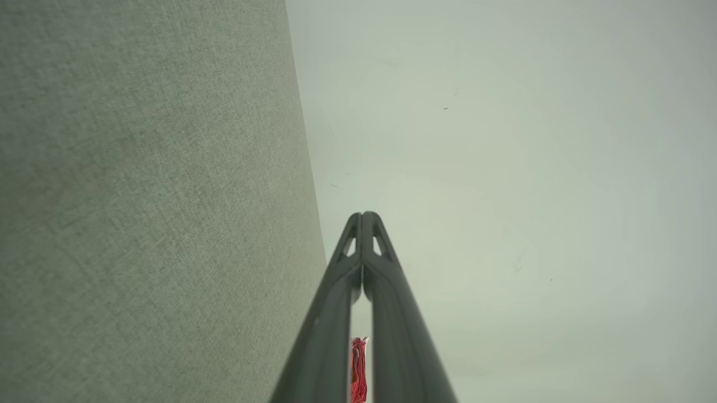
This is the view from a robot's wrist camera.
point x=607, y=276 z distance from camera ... 18.7 inches
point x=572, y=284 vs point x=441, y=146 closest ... Point x=441, y=146
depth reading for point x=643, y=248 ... 18.3 inches
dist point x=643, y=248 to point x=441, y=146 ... 16.7 inches
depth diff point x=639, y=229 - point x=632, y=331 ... -3.2 inches
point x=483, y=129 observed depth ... 15.4 inches
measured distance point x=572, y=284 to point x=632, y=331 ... 8.5 inches
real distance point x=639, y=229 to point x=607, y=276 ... 3.8 inches
